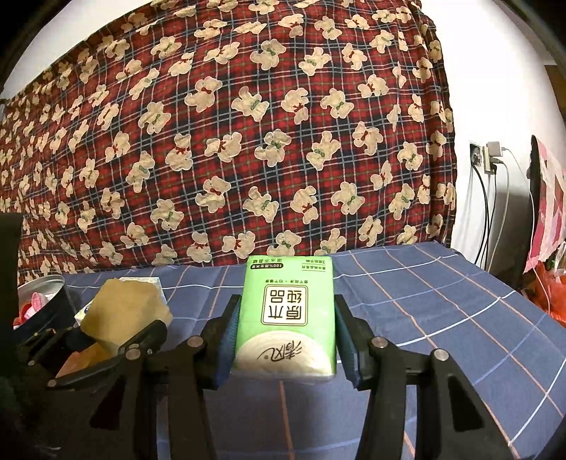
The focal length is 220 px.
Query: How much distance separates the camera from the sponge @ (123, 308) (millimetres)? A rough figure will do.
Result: around 122 millimetres
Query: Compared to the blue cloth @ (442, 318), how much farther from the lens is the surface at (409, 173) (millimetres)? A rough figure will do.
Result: around 214 millimetres
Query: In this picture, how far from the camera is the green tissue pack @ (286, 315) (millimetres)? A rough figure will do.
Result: around 99 millimetres
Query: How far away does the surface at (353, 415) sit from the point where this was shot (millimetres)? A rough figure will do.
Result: around 135 millimetres
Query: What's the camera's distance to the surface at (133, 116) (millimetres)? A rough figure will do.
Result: around 309 millimetres
